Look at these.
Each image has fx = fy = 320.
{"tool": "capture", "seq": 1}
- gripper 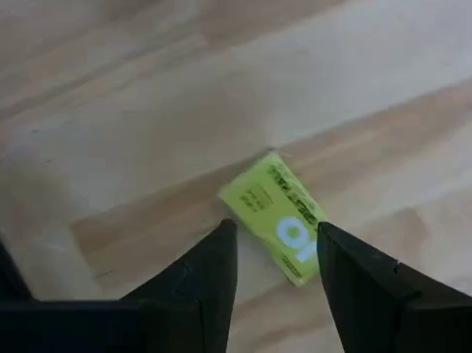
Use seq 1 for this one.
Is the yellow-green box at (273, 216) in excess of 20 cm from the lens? no
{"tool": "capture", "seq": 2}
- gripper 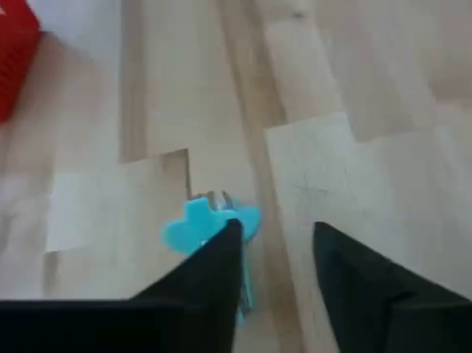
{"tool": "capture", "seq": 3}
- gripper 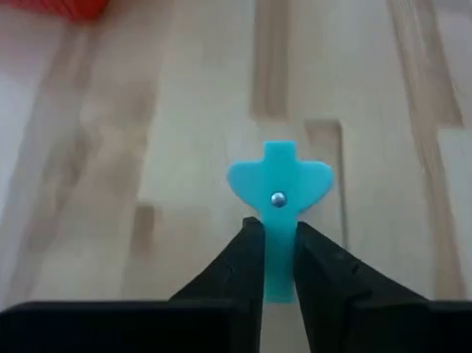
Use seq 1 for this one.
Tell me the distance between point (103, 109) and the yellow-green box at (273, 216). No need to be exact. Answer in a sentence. I'd say 8 cm.
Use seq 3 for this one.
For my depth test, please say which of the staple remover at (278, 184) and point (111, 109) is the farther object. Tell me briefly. Point (111, 109), I'd say.
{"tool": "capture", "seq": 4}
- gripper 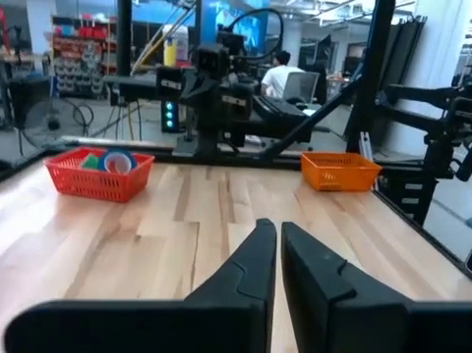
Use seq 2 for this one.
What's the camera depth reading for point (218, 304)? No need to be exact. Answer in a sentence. The depth is 7 cm.
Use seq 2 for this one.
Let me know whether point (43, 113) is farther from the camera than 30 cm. no
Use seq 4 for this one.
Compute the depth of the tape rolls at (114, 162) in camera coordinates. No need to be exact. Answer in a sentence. It's about 58 cm away.
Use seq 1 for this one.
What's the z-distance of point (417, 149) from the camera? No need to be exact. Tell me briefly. About 14 cm from the camera.
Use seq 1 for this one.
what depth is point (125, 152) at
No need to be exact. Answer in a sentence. I'd estimate 14 cm.
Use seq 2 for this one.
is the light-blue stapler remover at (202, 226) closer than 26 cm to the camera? yes
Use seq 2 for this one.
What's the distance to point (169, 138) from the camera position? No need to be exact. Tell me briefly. Depth: 18 cm.
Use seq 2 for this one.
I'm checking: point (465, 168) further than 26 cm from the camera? no
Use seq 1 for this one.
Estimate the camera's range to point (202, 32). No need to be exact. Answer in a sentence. That's 13 cm.
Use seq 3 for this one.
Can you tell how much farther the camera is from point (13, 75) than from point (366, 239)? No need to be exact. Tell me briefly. About 4 cm.
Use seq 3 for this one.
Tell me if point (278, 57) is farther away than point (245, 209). yes
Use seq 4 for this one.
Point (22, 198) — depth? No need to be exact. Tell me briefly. Close to 51 cm.
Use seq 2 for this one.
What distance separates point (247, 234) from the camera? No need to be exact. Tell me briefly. Around 15 cm.
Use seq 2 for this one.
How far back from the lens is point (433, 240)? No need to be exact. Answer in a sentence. It's 13 cm away.
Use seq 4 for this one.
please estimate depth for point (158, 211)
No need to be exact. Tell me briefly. Estimated at 51 cm.
